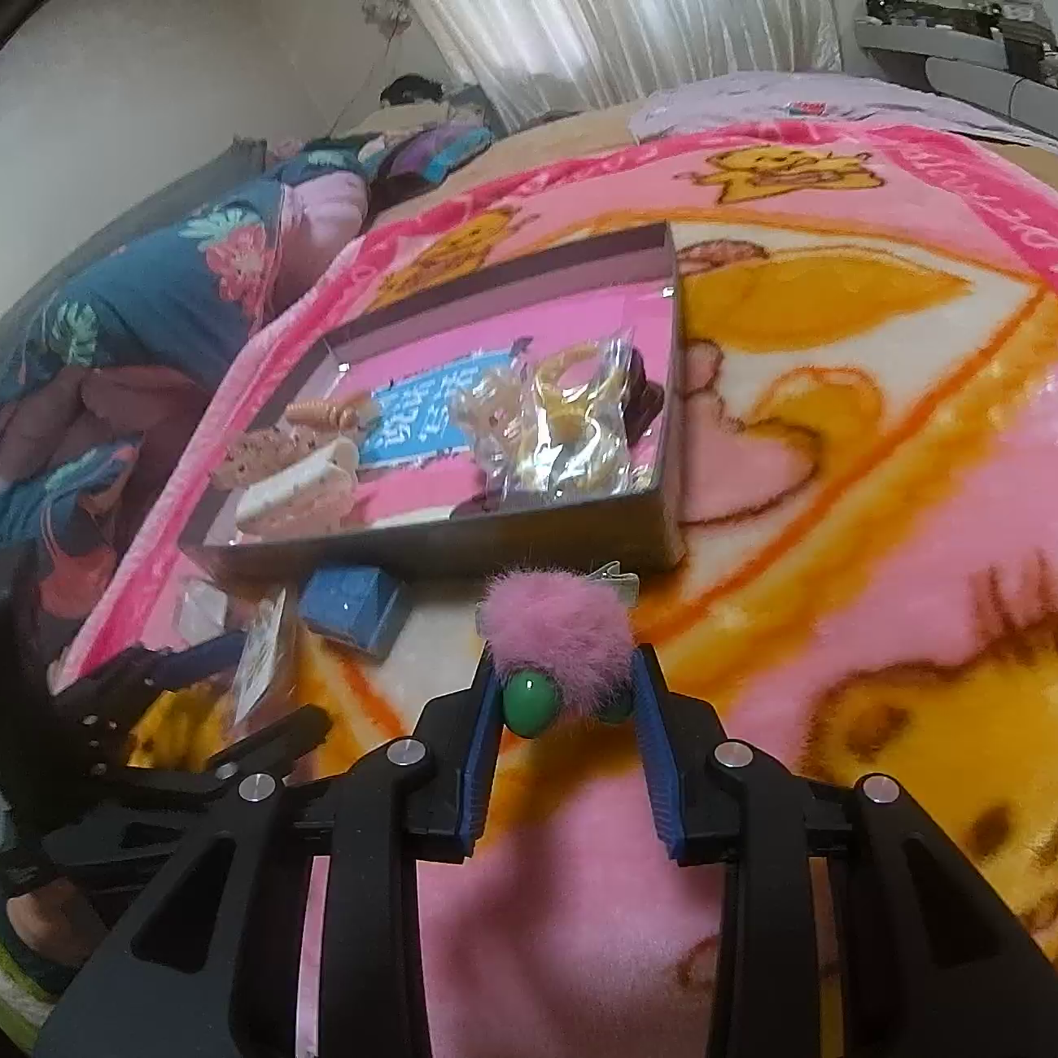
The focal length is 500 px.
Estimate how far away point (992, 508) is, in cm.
12.6
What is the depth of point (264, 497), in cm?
21.8
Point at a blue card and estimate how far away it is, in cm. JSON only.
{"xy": [417, 427], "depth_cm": 27.3}
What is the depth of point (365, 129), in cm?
155.4
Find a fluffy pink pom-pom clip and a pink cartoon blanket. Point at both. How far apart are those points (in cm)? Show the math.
Fluffy pink pom-pom clip: at (557, 622), depth ≈ 10.9 cm
Pink cartoon blanket: at (950, 570), depth ≈ 12.2 cm
Difference across the image ≈ 12.2 cm
Depth difference = 12.2 - 10.9 = 1.3 cm
Distance = √(difference across the image² + depth difference²) = √(12.2² + 1.3²) = 12.3 cm
